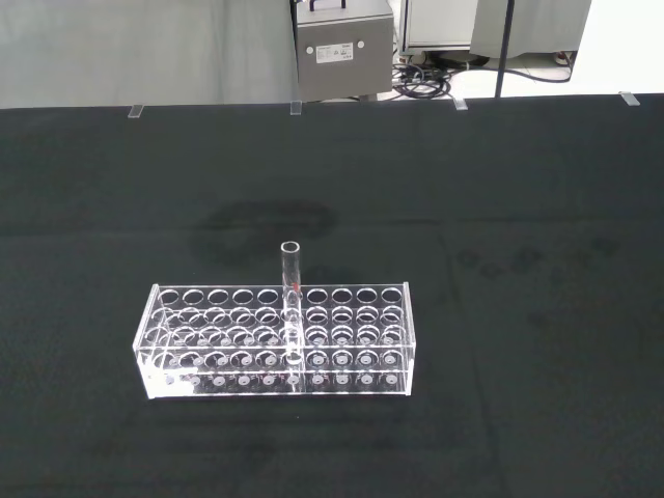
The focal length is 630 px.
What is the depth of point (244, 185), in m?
0.875
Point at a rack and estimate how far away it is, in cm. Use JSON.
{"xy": [275, 343], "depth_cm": 59.8}
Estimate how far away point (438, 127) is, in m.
0.999
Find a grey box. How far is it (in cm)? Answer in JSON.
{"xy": [342, 47], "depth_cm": 191.2}
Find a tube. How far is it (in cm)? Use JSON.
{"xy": [292, 301], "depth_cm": 57.0}
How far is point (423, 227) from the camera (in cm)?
80.3
